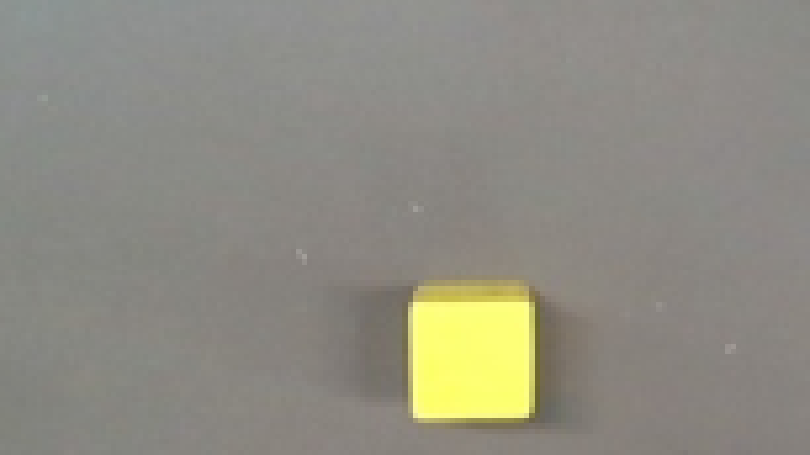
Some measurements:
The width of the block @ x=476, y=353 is 54mm.
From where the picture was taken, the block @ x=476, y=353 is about 520mm away.
